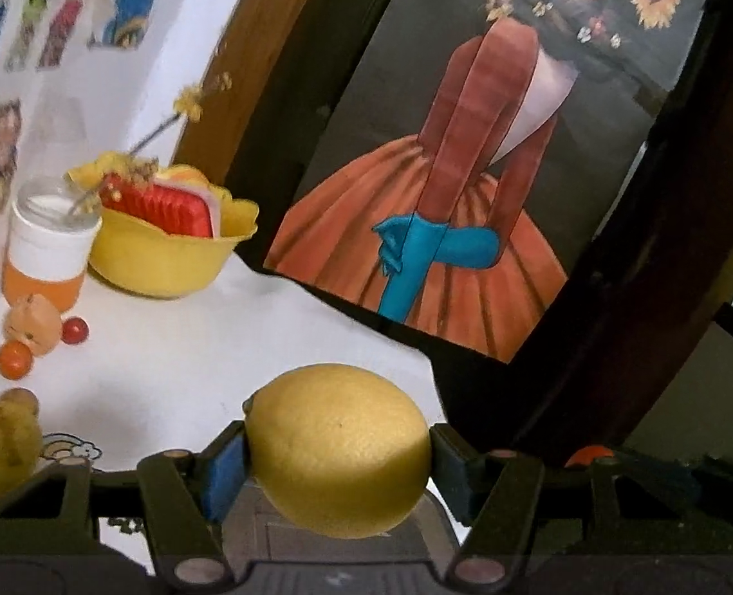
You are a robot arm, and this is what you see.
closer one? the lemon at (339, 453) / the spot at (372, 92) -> lemon at (339, 453)
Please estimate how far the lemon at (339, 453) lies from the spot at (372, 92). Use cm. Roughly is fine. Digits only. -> 77
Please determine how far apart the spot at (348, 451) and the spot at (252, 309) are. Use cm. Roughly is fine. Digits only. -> 46
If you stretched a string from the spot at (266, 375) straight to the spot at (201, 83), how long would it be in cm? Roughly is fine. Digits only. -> 38
